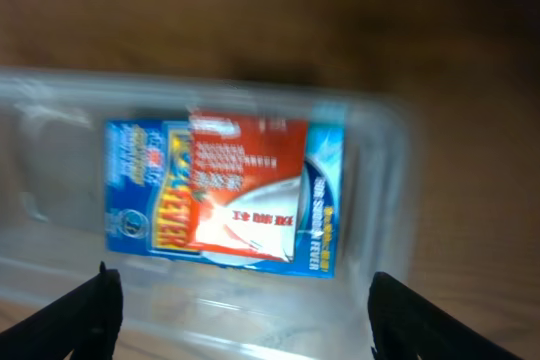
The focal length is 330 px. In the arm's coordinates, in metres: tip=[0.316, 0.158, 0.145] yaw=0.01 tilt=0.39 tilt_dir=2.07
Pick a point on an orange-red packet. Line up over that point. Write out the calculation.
Orange-red packet: pixel (269, 140)
Spot straight below the gripper: (279, 221)
Gap right in the image ≈ -0.007 m
Gap up in the image ≈ 0.049 m
Image right, in the arm's axes = (cos(yaw), sin(yaw)) = (cos(0.01), sin(0.01)) = (1.000, 0.010)
Image up, in the arm's axes = (-sin(yaw), cos(yaw)) = (-0.010, 1.000)
Move = gap right * image right + gap up * image up = -0.007 * (1.000, 0.010) + 0.049 * (-0.010, 1.000) = (-0.007, 0.049) m
Goal = tip + move = (0.316, 0.158) + (-0.007, 0.049) = (0.309, 0.207) m
Length of the move = sqrt((-0.007)^2 + 0.049^2) = 0.049 m
Lined up already (within 0.02 m)? 0.049 >= 0.02, so no
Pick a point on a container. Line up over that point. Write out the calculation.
Container: pixel (18, 249)
Spot straight below the gripper: (279, 221)
Gap right in the image ≈ -0.255 m
Gap up in the image ≈ -0.051 m
Image right, in the arm's axes = (cos(yaw), sin(yaw)) = (cos(0.01), sin(0.01)) = (1.000, 0.010)
Image up, in the arm's axes = (-sin(yaw), cos(yaw)) = (-0.010, 1.000)
Move = gap right * image right + gap up * image up = -0.255 * (1.000, 0.010) + (-0.051) * (-0.010, 1.000) = (-0.254, -0.054) m
Goal = tip + move = (0.316, 0.158) + (-0.254, -0.054) = (0.062, 0.104) m
Length of the move = sqrt((-0.254)^2 + (-0.054)^2) = 0.260 m
Lined up already (within 0.02 m)? 0.260 >= 0.02, so no
